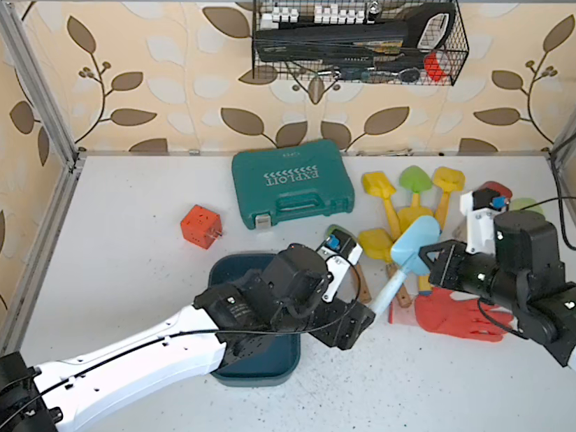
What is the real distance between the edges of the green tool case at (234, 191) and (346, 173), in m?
0.250
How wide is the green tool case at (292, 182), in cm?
16.8
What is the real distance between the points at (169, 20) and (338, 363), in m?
0.719
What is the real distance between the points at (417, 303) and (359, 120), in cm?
45.1
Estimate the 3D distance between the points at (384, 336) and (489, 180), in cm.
48.3
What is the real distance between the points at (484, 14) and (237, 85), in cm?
51.2
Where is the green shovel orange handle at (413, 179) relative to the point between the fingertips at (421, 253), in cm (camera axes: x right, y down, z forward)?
8.3, -13.4, 37.6
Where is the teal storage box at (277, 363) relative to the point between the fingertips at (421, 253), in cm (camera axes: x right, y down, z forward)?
-22.3, 18.4, 4.1
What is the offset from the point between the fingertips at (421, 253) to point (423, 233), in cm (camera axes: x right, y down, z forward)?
0.1, -3.2, -0.8
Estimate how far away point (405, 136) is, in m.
1.226
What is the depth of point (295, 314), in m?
0.638
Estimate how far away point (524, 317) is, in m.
0.574
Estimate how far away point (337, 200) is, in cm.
108.2
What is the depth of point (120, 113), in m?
1.169
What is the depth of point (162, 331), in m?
0.521
